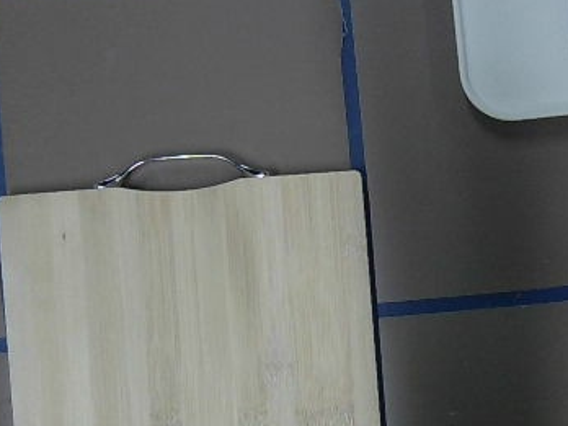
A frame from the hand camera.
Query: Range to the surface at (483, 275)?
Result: about 498 mm
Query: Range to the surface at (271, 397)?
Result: about 501 mm
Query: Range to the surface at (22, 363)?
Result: about 522 mm
